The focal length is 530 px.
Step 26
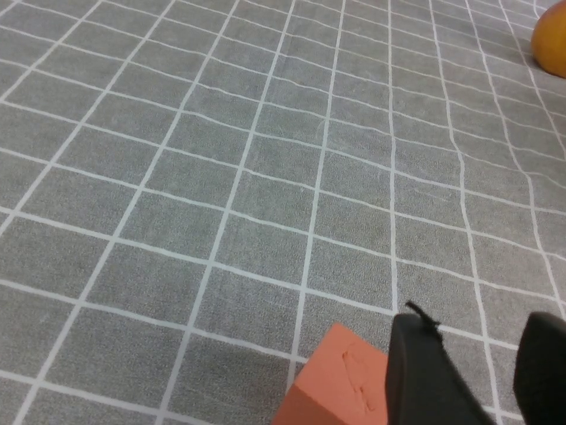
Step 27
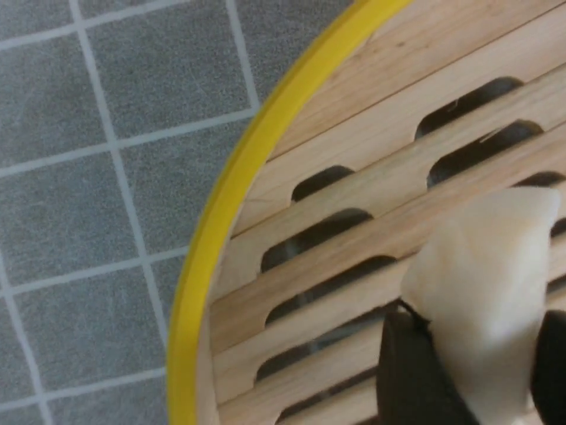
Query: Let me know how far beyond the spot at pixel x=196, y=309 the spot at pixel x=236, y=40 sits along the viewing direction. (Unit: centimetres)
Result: 5.9 cm
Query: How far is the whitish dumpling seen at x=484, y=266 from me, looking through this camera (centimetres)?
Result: 9.9 cm
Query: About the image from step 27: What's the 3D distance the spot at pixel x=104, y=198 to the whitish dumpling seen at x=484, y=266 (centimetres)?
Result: 12.6 cm
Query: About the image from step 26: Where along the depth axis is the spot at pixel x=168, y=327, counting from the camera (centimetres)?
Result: 23.2 cm
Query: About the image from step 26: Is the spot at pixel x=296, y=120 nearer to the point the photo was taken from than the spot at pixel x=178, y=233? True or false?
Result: False
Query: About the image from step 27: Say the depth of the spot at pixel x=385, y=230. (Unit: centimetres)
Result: 15.1 cm
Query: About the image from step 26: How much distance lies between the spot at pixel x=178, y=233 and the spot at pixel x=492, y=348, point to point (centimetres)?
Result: 16.9 cm
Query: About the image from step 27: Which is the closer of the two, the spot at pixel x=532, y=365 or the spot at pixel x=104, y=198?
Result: The spot at pixel x=532, y=365
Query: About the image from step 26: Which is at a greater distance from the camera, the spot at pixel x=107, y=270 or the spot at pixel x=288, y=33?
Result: The spot at pixel x=288, y=33
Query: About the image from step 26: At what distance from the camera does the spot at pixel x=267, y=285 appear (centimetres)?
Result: 26.3 cm
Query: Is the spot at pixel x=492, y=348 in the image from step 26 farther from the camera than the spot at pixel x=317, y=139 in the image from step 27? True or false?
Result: True
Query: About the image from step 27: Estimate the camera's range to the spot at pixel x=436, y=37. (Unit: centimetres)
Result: 14.6 cm
